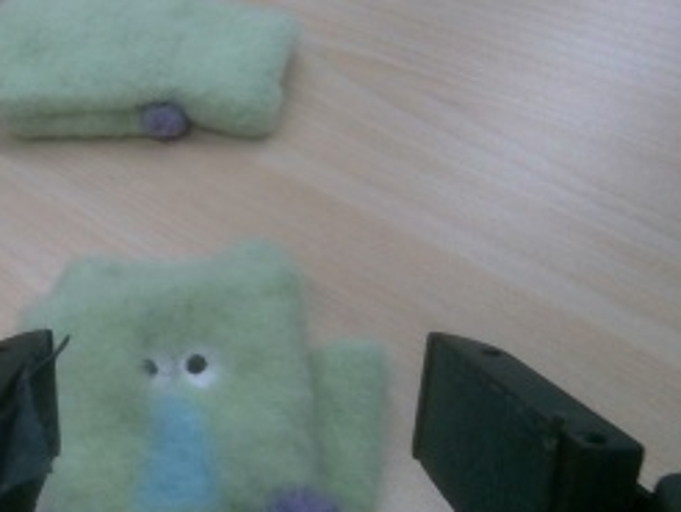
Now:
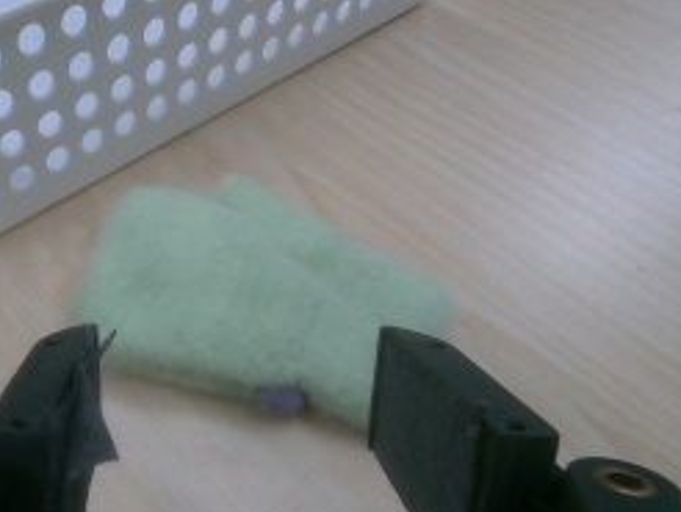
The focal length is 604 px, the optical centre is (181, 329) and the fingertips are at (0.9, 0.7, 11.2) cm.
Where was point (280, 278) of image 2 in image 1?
[144, 23]
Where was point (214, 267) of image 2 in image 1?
[89, 29]
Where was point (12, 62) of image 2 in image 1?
out of view
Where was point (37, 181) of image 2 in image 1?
out of view
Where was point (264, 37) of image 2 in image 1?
out of view
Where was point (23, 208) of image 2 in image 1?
out of view
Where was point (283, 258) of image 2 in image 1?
[148, 12]
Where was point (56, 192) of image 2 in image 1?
out of view
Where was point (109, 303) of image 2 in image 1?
[1, 69]
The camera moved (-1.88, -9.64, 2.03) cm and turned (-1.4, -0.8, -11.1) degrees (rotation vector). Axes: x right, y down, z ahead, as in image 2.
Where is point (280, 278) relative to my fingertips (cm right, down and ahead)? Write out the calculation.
Same point in image 1: (144, 23)
Lens distortion: small
Corrected for the turn = (144, 23) rotated by (1.4, 0.8, 11.1) degrees = (214, 4)
Disparity in y = 4 - 278 = -274 px
Pixels from centre = 4 - 329 = -325 px
Depth = (focal length * move down - pixels from centre * move ahead) / disparity = (604 * (-9.64) - (-325) * 2.03) / (-274) = (-5822.56 - (-659.75)) / (-274) = -5162.81 / (-274) = 18.8 cm
Right of the camera = (x - centre x) * depth / focal length = (280 - 181) * 18.8 / 604 = 3.1 cm
Down from the camera = (y - centre y) * depth / focal length = (278 - 329) * 18.8 / 604 = -1.6 cm
Offset = (right, down, depth) - fingertips = (3.1, -1.6, 18.8) - (0.9, 0.7, 11.2) = (2.2, -2.3, 7.6) cm
Is that point where the fingertips would close? no
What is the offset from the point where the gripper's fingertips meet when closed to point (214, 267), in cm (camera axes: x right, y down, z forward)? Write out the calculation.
Same point in image 1: (89, 29)
Lens distortion: small
Corrected for the turn = (89, 29) rotated by (1.4, 0.8, 11.1) degrees = (158, -1)
Disparity in y = -1 - 267 = -268 px
Pixels from centre = -1 - 329 = -330 px
Depth = (focal length * move down - pixels from centre * move ahead) / disparity = (604 * (-9.64) - (-330) * 2.03) / (-268) = (-5822.56 - (-669.9)) / (-268) = -5152.66 / (-268) = 19.2 cm
Right of the camera = (x - centre x) * depth / focal length = (214 - 181) * 19.2 / 604 = 1.0 cm
Down from the camera = (y - centre y) * depth / focal length = (267 - 329) * 19.2 / 604 = -2.0 cm
Offset = (right, down, depth) - fingertips = (1.0, -2.0, 19.2) - (0.9, 0.7, 11.2) = (0.1, -2.7, 8.0) cm
Is that point where the fingertips would close? no
